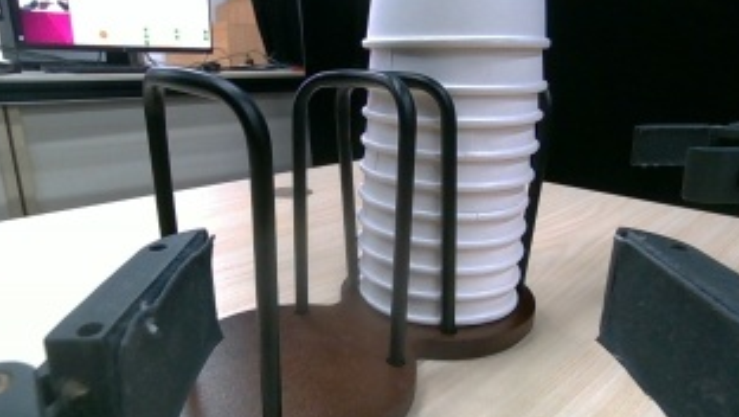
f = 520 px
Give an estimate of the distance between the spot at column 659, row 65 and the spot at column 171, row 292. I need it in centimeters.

78.8 centimeters

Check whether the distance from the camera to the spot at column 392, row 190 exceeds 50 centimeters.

no

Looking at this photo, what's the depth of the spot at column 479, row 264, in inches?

9.5 inches

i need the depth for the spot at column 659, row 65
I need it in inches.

27.8 inches

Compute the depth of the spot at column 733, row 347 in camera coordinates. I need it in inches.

2.7 inches

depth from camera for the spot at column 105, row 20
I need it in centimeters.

161.7 centimeters

